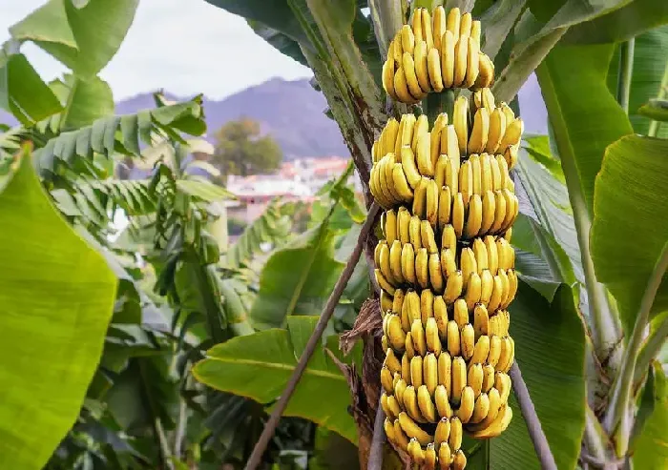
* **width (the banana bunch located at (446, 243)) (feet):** 1.0
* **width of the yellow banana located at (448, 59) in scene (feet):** 0.1
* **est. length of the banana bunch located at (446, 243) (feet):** 3.6
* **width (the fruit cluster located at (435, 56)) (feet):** 0.8
